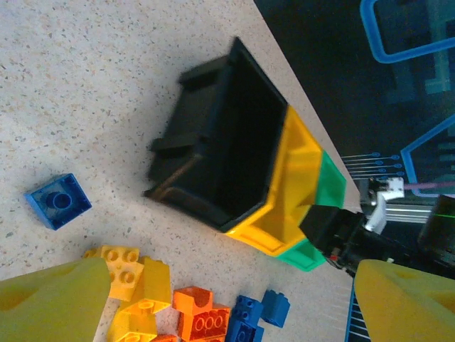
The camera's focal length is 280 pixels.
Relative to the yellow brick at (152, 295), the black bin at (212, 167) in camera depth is farther.
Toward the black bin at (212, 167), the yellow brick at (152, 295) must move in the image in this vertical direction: up.
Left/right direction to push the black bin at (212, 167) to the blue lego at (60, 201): left.
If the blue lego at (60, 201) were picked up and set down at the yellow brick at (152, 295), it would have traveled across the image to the right.
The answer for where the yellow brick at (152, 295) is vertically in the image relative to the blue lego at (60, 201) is down.
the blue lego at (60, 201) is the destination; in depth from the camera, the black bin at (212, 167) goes closer
